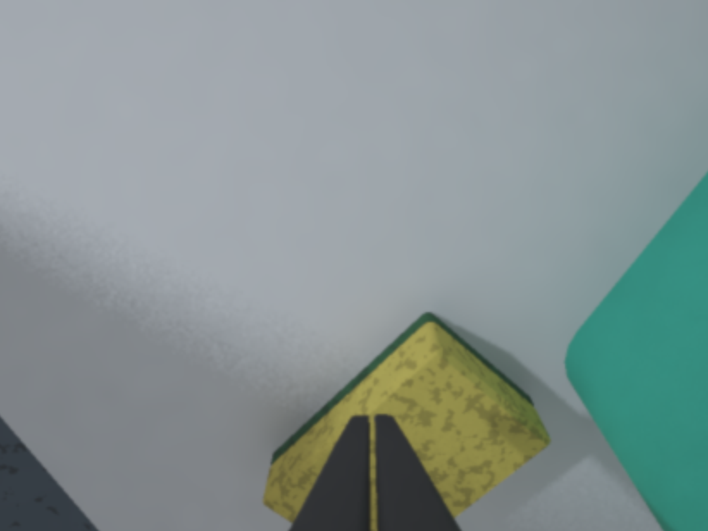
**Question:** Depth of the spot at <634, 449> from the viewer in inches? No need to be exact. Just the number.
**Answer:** 5

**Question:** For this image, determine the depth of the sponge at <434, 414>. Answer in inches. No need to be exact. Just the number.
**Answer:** 6

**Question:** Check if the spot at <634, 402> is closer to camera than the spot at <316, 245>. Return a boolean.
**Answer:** True

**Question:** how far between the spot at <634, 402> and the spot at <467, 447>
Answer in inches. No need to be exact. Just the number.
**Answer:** 2

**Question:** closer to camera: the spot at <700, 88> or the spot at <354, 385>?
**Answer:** spot at <700, 88>

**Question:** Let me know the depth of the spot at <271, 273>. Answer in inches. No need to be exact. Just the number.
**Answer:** 7

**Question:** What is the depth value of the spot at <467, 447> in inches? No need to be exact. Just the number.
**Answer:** 7

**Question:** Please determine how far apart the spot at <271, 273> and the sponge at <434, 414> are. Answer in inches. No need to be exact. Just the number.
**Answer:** 3

